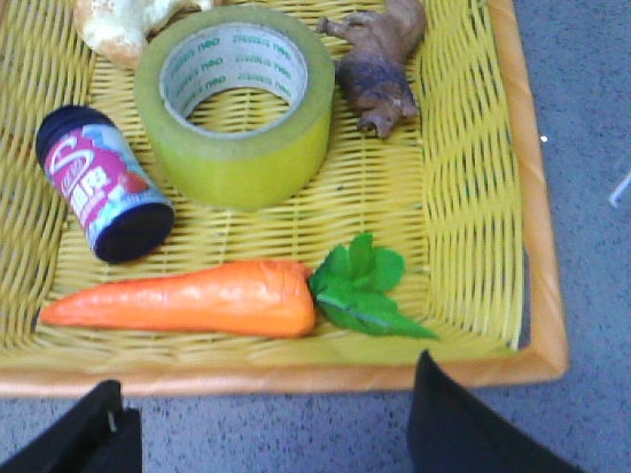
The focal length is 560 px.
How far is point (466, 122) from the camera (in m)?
0.312
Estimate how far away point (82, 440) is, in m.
0.088
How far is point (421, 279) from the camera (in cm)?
30.7
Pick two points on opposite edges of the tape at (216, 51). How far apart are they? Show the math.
True span ≈ 10.7 cm
Edge pixels: (134, 96), (330, 115)
Apparent span = √((330 − 134)² + (115 − 96)²) = 197 px
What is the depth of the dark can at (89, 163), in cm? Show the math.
True span ≈ 9.1 cm
Edge pixels: (54, 110), (148, 252)
Apparent span = √((148 − 54)² + (252 − 110)²) = 170 px
Depth = focal length × true span / apparent span = 560 × 9.1 / 170 = 30.0 cm
